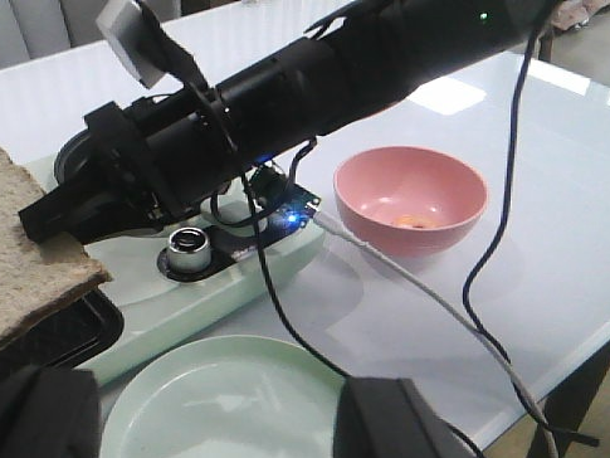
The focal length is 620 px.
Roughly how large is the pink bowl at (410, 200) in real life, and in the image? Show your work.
Physical span ≈ 12.9 cm
Opposite edges: (337, 201), (486, 201)
Span in the image = 486 − 337 = 149 px
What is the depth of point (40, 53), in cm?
133.5
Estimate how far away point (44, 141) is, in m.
0.74
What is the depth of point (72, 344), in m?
0.42
